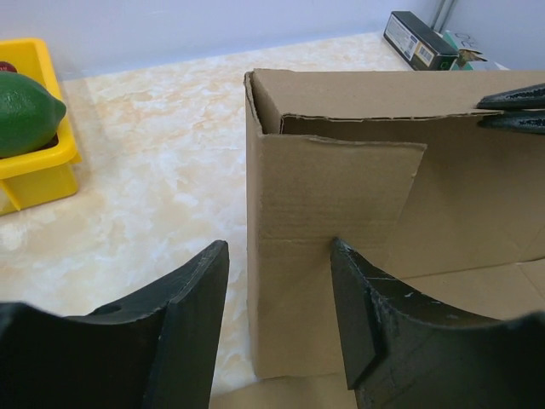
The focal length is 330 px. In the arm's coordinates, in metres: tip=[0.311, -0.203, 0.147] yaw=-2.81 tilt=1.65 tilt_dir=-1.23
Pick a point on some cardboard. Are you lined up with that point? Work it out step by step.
Cardboard: pixel (379, 161)
Going straight down, the gripper lands at: (278, 247)
Error right in the picture ≈ 0.032 m
Error up in the picture ≈ 0.005 m
Picture right, in the arm's axes = (cos(yaw), sin(yaw)) = (cos(-2.81), sin(-2.81)) = (-0.946, -0.326)
Picture up, in the arm's axes = (-sin(yaw), cos(yaw)) = (0.326, -0.946)
Move = error right · picture right + error up · picture up = 0.032 · (-0.946, -0.326) + 0.005 · (0.326, -0.946) = (-0.029, -0.015) m
New position = tip + move = (0.311, -0.203) + (-0.029, -0.015) = (0.282, -0.218) m
Length of the move = √((-0.029)² + (-0.015)²) = 0.033 m
Lined up (within 0.02 m)? 0.033 ≥ 0.02, so no
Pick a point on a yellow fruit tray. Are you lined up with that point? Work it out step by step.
Yellow fruit tray: pixel (35, 178)
Going straight down, the gripper lands at: (278, 247)
Error right in the picture ≈ -0.210 m
Error up in the picture ≈ 0.126 m
Picture right, in the arm's axes = (cos(yaw), sin(yaw)) = (cos(-2.81), sin(-2.81)) = (-0.946, -0.326)
Picture up, in the arm's axes = (-sin(yaw), cos(yaw)) = (0.326, -0.946)
Move = error right · picture right + error up · picture up = -0.210 · (-0.946, -0.326) + 0.126 · (0.326, -0.946) = (0.240, -0.051) m
New position = tip + move = (0.311, -0.203) + (0.240, -0.051) = (0.551, -0.254) m
Length of the move = √(0.240² + (-0.051)²) = 0.245 m
Lined up (within 0.02 m)? 0.245 ≥ 0.02, so no
